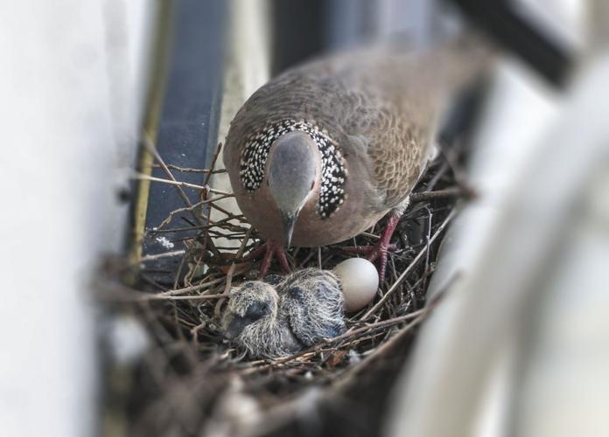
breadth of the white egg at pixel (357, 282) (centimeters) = 1.7
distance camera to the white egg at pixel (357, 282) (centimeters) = 45.7
